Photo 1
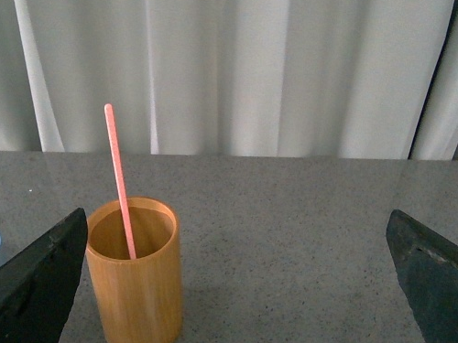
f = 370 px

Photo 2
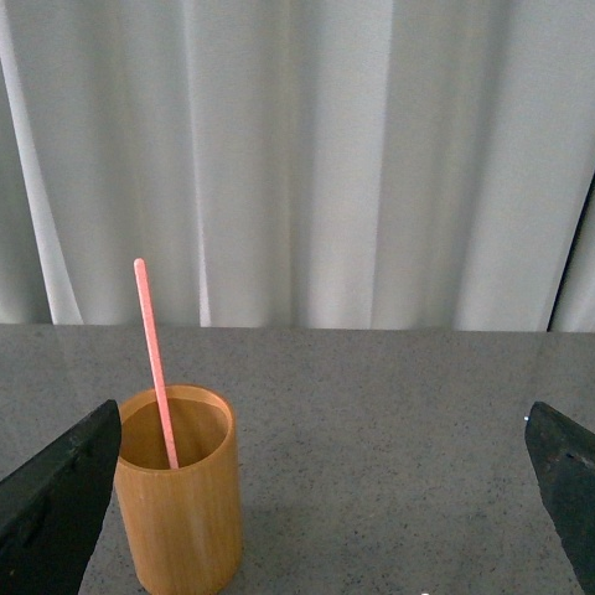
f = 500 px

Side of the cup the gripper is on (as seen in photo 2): right
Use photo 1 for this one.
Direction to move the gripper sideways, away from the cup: right.
